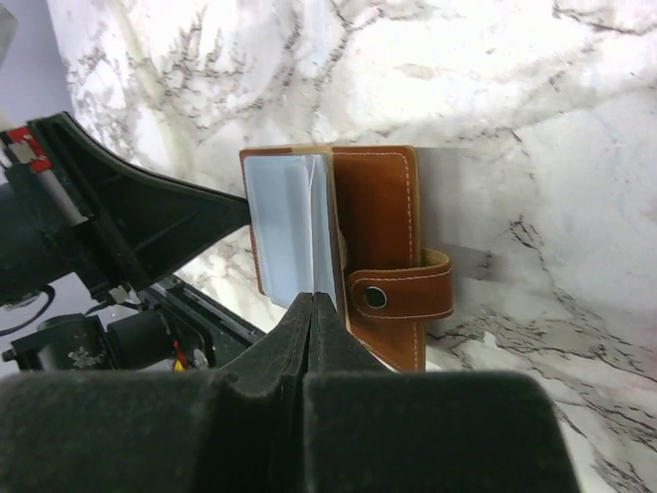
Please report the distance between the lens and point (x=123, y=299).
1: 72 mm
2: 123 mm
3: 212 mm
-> 3
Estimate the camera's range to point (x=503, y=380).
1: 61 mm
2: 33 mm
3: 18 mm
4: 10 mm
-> 2
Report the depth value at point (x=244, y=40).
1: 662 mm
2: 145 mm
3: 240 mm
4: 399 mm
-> 3
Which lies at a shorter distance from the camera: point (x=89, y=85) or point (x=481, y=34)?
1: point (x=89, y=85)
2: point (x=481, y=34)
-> 2
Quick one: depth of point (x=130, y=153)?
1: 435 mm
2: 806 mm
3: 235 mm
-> 1
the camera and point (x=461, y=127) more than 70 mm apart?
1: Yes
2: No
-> 1
